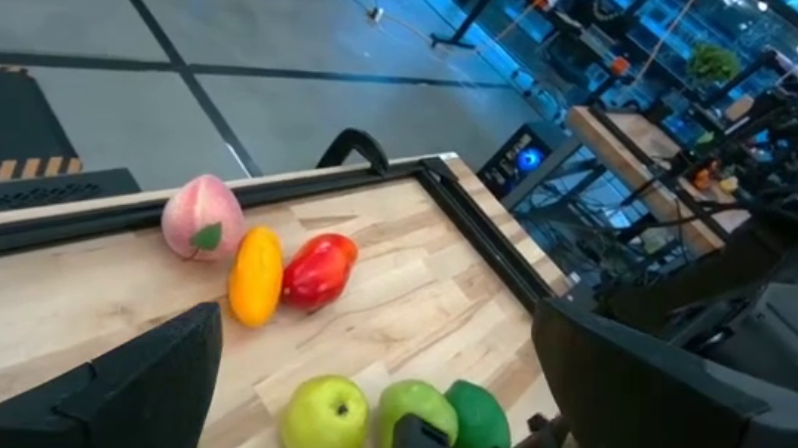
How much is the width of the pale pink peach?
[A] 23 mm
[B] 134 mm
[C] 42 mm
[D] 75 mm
[D]
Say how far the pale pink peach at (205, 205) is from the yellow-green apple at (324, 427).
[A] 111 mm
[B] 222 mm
[B]
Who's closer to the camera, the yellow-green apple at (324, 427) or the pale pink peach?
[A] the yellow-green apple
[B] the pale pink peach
[A]
